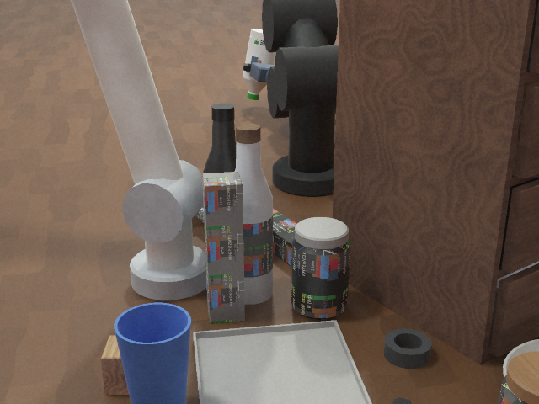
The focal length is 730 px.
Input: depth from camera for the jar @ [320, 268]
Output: Approx. 88.1 centimeters.
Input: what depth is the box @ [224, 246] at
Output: Approx. 86.8 centimeters.
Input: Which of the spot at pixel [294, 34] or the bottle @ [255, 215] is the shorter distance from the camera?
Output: The bottle @ [255, 215].
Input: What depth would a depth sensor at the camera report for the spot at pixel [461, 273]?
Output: Approx. 82.0 centimeters.
